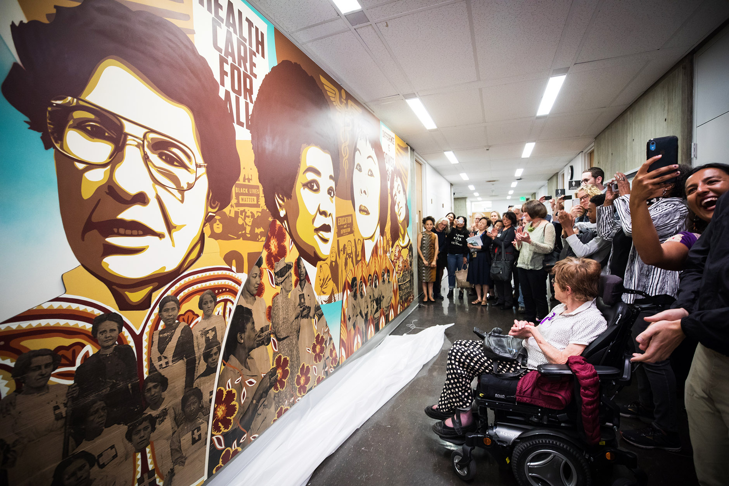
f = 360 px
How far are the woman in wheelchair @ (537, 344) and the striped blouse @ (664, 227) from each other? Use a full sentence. In the real scene, the woman in wheelchair @ (537, 344) and the striped blouse @ (664, 227) are separated by 0.80 meters, point to point.
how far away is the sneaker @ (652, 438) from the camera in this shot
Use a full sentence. The sneaker @ (652, 438) is at a depth of 1.68 meters.
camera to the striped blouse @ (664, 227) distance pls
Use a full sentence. From the viewpoint of this photo, the striped blouse @ (664, 227) is 1.61 meters away.
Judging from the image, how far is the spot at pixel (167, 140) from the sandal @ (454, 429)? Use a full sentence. From the spot at pixel (167, 140) to the sandal @ (454, 429) it is 1.73 meters.
